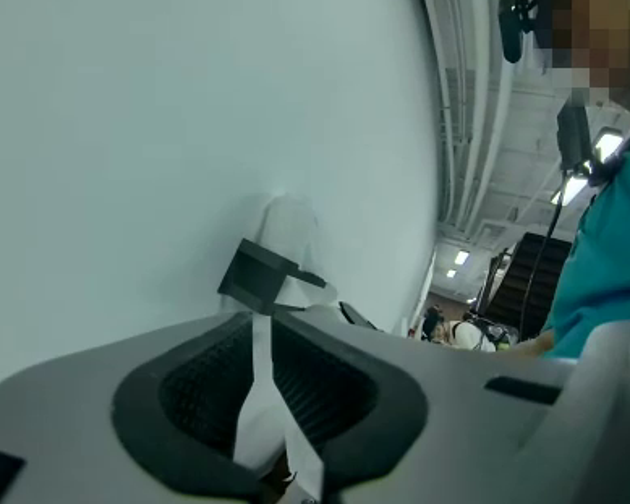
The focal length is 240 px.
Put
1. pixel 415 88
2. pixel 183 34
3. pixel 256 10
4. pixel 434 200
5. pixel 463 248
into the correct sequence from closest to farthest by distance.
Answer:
pixel 183 34 < pixel 256 10 < pixel 415 88 < pixel 434 200 < pixel 463 248

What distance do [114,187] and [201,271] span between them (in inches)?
6.41

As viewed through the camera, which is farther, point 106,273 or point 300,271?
point 300,271

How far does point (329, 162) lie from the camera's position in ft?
1.69

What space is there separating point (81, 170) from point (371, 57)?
0.75 meters

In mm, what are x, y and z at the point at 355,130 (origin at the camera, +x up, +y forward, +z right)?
(304, 583, 114)

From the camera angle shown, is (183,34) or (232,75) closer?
(183,34)

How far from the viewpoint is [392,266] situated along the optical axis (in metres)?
1.48

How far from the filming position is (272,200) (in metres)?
0.39

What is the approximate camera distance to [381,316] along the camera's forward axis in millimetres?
1686

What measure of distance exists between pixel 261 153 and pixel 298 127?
0.341 feet

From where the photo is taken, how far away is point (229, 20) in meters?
0.21

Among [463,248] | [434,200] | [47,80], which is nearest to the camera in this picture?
[47,80]

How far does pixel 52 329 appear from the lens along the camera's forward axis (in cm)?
16.3

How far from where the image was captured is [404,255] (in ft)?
5.58

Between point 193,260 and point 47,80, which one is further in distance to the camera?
point 193,260

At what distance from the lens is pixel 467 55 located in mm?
1085

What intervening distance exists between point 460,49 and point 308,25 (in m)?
1.36

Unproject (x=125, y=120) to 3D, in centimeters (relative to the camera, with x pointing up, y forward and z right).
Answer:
(12.0, 16.4, -17.8)

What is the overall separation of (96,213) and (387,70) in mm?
912

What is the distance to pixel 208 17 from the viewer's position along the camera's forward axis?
0.18 metres

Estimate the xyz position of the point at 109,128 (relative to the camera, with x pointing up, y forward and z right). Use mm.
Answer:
(108, 154, -187)

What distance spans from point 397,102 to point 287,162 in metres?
0.72
